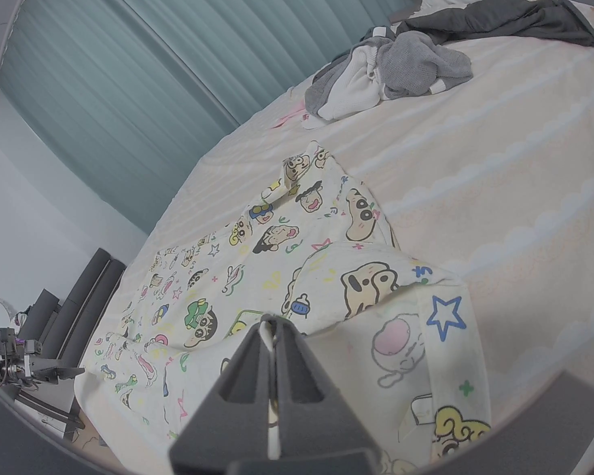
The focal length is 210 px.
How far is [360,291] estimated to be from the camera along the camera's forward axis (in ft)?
0.443

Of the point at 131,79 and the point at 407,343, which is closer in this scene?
the point at 407,343

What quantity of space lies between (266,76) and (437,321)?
151.9cm

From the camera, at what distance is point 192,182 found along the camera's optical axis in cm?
88.9

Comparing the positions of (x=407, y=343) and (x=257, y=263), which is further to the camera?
(x=257, y=263)

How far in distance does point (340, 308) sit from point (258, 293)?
98mm

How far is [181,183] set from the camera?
5.429 feet

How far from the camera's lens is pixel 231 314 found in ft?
0.677

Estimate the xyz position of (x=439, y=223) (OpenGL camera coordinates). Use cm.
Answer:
(11.6, 0.9, -15.5)

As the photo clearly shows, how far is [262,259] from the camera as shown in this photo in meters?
0.241

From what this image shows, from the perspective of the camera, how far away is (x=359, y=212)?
0.182 metres

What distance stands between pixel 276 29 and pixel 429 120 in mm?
1356

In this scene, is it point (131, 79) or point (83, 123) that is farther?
point (83, 123)

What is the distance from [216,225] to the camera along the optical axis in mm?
400

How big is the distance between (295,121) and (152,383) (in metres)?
0.615

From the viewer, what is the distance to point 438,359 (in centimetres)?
9.9

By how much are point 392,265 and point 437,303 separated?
0.122 ft

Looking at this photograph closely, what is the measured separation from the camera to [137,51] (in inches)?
32.57

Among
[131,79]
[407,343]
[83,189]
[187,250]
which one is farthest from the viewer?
[83,189]

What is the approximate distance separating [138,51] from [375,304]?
185.3 centimetres

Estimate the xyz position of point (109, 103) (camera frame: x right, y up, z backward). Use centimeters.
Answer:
(-145.6, 103.5, -103.0)

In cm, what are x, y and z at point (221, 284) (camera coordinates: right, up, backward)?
(-9.8, -6.5, -26.6)

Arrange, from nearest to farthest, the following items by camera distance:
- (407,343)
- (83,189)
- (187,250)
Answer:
1. (407,343)
2. (187,250)
3. (83,189)
